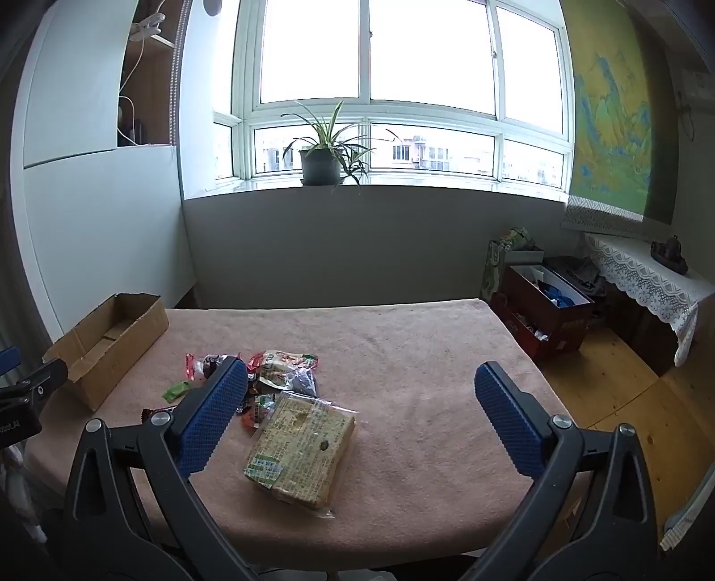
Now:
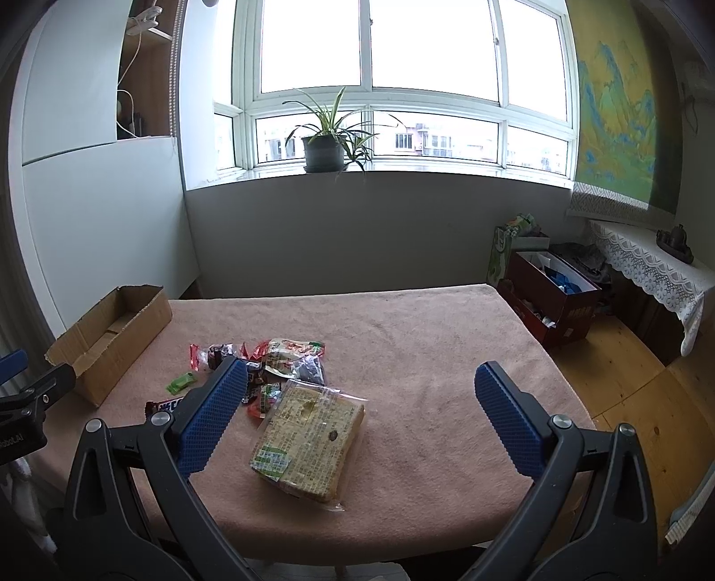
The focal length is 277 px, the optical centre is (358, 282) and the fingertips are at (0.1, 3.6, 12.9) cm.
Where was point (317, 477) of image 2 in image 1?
[309, 485]
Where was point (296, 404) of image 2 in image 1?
[288, 414]
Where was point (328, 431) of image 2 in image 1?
[320, 441]
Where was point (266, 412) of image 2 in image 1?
[259, 422]
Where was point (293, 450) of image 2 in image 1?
[286, 459]
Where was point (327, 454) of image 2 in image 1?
[318, 463]
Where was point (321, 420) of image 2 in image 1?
[313, 430]
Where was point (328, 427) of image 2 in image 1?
[319, 437]
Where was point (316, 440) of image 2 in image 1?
[308, 450]
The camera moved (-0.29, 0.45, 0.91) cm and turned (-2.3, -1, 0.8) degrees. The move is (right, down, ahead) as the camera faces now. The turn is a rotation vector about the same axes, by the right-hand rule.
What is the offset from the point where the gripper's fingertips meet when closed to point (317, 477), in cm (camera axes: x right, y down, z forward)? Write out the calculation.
Match in image 1: (309, 485)
Lens distortion: too large to triangulate
Depth by eye ≈ 18.6 cm
Right of the camera ≈ -3.4 cm
Down from the camera ≈ 16.2 cm
From the fingertips = (right, down, depth) − fingertips = (-3.4, 16.2, 18.6) − (0.1, 3.6, 12.9) = (-3.5, 12.6, 5.7) cm
Between the fingers? no
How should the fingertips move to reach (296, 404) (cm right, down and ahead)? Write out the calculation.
Match in image 1: (288, 414)
Lens distortion: too large to triangulate
Depth by eye ≈ 24.3 cm
Right of the camera ≈ -6.1 cm
Down from the camera ≈ 11.7 cm
From the fingertips = (right, down, depth) − fingertips = (-6.1, 11.7, 24.3) − (0.1, 3.6, 12.9) = (-6.2, 8.1, 11.4) cm
Between the fingers? no
